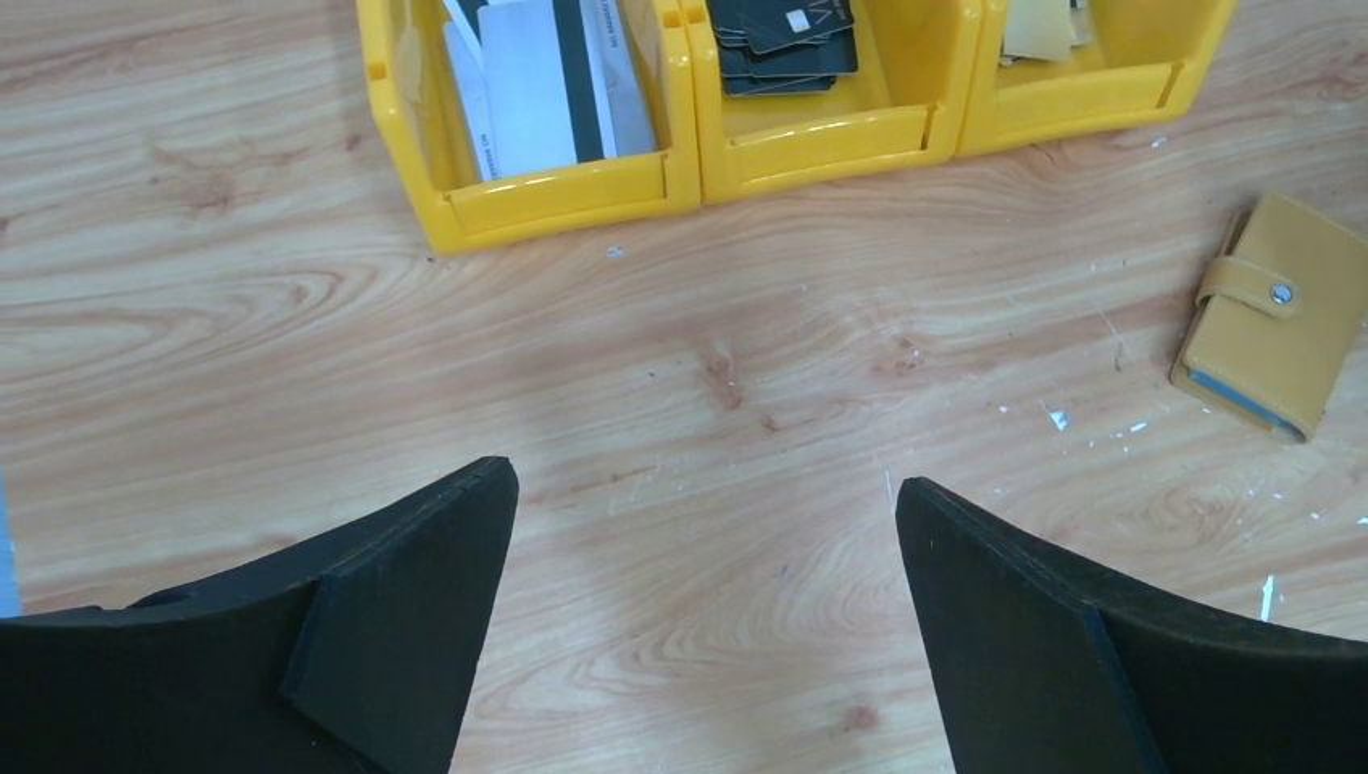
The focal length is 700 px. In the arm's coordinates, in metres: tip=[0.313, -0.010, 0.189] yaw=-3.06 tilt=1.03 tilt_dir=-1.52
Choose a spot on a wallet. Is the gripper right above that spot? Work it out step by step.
Wallet: at (1284, 286)
Going straight down, the gripper lands at: (675, 492)
Offset right in the image ≈ 0.289 m
Offset up in the image ≈ 0.104 m
Image right, in the arm's axes = (cos(yaw), sin(yaw)) = (cos(-3.06), sin(-3.06)) = (-0.997, -0.082)
Image up, in the arm's axes = (-sin(yaw), cos(yaw)) = (0.082, -0.997)
Move = offset right × image right + offset up × image up = 0.289 × (-0.997, -0.082) + 0.104 × (0.082, -0.997) = (-0.280, -0.127) m
Goal = tip + move = (0.313, -0.010) + (-0.280, -0.127) = (0.033, -0.137) m
Distance to move = √((-0.280)² + (-0.127)²) = 0.307 m
Lined up (within 0.02 m)? 0.307 ≥ 0.02, so no
